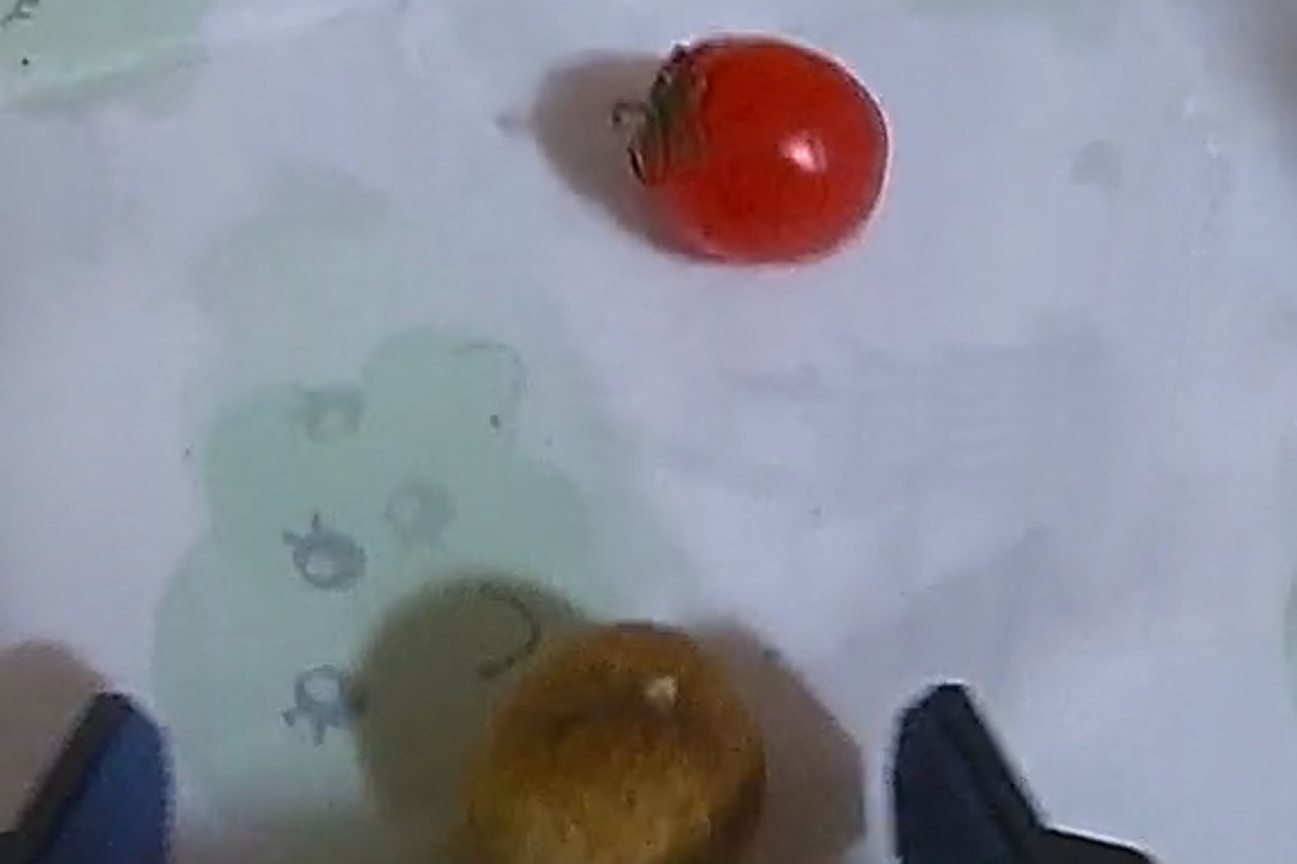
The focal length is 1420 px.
If you spun the picture half a turn, which of the brown-yellow round fruit seen at (617, 757) or the red tomato seen at (766, 145) would sit higher in the frame?
Answer:
The brown-yellow round fruit
Suppose the picture is drawn on a screen starting at its top row. Which shows up first, the red tomato seen at (766, 145) or the brown-yellow round fruit seen at (617, 757)?
Answer:
The red tomato
